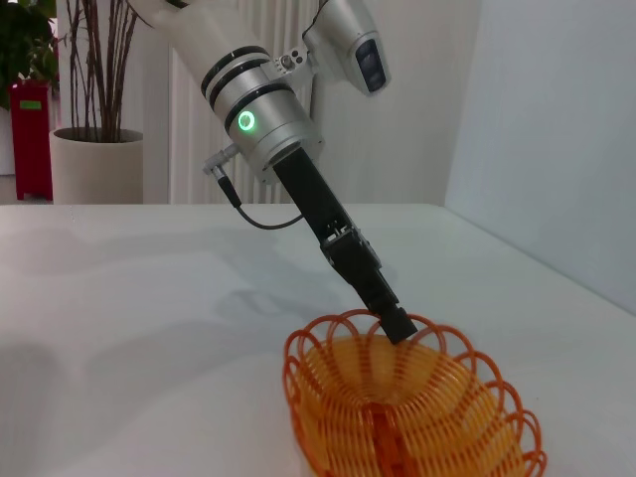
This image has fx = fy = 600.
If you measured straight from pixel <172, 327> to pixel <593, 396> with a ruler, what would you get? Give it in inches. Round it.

12 in.

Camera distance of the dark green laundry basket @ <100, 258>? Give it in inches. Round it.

Not found.

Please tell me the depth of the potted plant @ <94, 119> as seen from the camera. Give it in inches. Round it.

94 in.

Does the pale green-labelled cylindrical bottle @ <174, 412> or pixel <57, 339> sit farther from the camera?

Can't see any pale green-labelled cylindrical bottle.

